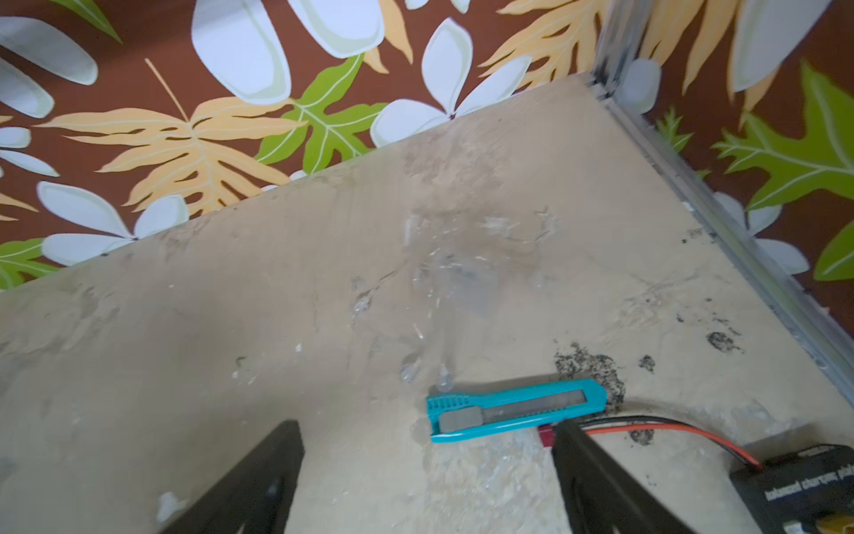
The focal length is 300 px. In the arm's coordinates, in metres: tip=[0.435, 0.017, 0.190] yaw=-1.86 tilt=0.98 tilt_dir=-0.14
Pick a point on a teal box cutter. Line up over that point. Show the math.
Teal box cutter: pixel (464, 416)
Where the gripper would land: (469, 439)
Gap right in the image ≈ -0.004 m
Gap up in the image ≈ 0.016 m
Image right, in the arm's axes = (cos(yaw), sin(yaw)) = (cos(-1.86), sin(-1.86)) = (-0.285, -0.958)
Image up, in the arm's axes = (-sin(yaw), cos(yaw)) = (0.958, -0.285)
Move = gap right × image right + gap up × image up = -0.004 × (-0.285, -0.958) + 0.016 × (0.958, -0.285) = (0.016, -0.001) m
New position = tip + move = (0.435, 0.017) + (0.016, -0.001) = (0.451, 0.016) m
Distance to move = √(0.016² + (-0.001)²) = 0.016 m
Lined up before the move (within 0.02 m)? 0.016 < 0.02, so yes
